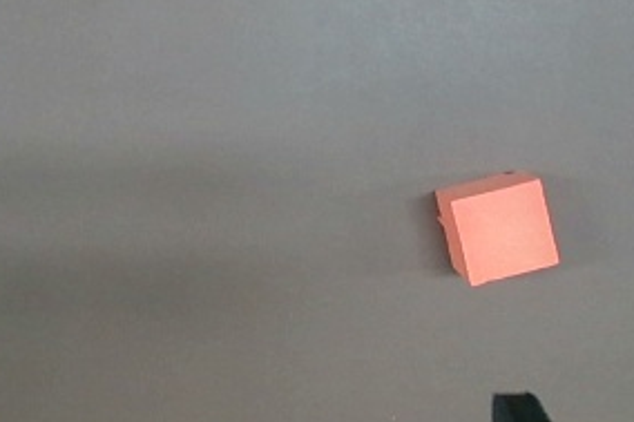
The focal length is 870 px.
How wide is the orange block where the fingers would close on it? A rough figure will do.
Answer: Best guess: 0.07 m.
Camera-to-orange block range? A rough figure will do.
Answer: 0.56 m from the camera.
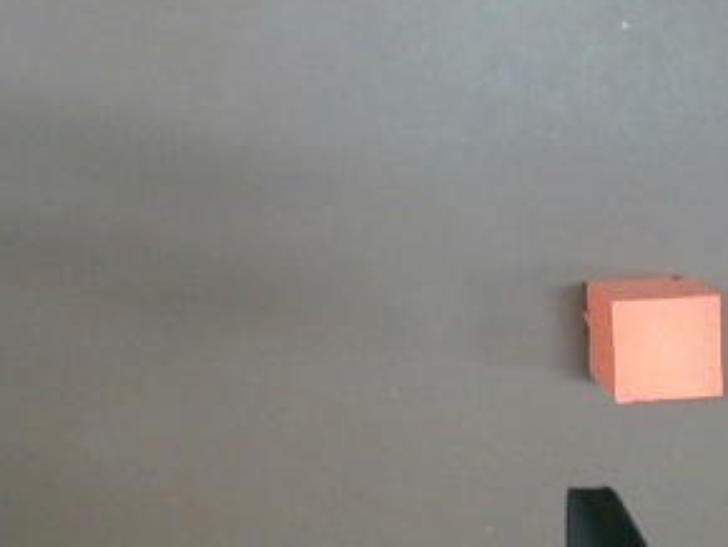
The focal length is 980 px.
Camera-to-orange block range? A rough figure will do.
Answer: 0.54 m from the camera.
